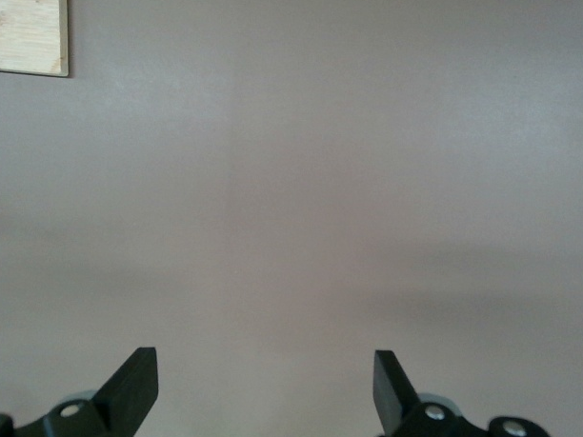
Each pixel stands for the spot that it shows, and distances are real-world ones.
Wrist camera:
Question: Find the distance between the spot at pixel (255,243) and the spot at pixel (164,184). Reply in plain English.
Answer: About 16.0 cm apart.

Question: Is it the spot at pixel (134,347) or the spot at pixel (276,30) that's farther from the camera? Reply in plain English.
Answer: I'd go with the spot at pixel (134,347).

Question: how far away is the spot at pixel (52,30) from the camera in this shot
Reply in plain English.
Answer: Looks like 50.1 cm.

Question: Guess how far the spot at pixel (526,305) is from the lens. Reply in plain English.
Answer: Close to 54.8 cm.

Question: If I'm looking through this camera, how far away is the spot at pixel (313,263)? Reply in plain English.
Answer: Close to 55.3 cm.

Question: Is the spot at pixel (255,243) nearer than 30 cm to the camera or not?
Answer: no

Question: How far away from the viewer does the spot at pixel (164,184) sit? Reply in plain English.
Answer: 54.3 cm from the camera.

